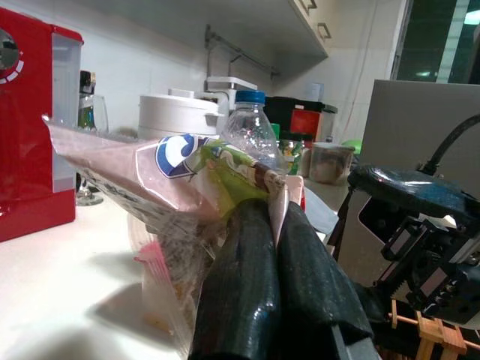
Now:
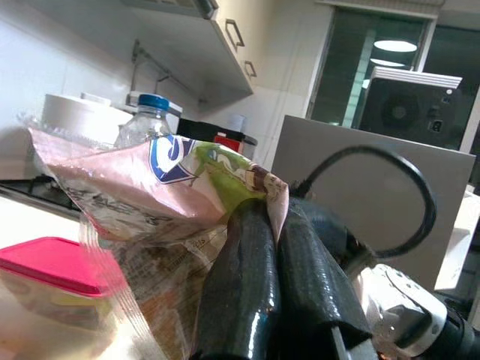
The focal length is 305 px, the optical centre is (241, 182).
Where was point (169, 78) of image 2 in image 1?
[241, 57]
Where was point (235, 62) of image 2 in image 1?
[307, 27]
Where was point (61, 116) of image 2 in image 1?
[154, 114]
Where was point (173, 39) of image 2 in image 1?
[242, 16]
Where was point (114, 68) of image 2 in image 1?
[191, 58]
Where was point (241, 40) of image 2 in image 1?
[313, 2]
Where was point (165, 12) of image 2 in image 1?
out of view
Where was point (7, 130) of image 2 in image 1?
[113, 133]
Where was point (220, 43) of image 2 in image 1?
[290, 11]
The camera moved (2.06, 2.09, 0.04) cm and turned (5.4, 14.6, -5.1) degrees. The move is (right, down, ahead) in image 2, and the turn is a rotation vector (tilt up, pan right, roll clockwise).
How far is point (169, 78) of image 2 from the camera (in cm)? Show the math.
Match in image 1: (241, 57)
Lens distortion: small
Without the rotation = (241, 57) rotated by (-5.4, -14.6, 5.1) degrees = (173, 84)
Disparity in y = 84 - 78 = 6 px, too small to triangulate
Depth by eye ≈ 123.1 cm
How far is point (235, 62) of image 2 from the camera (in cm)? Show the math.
Match in image 1: (307, 27)
Lens distortion: small
Without the rotation = (307, 27) rotated by (-5.4, -14.6, 5.1) degrees = (239, 68)
Disparity in y = 68 - 62 = 6 px, too small to triangulate
Depth by eye ≈ 116.0 cm
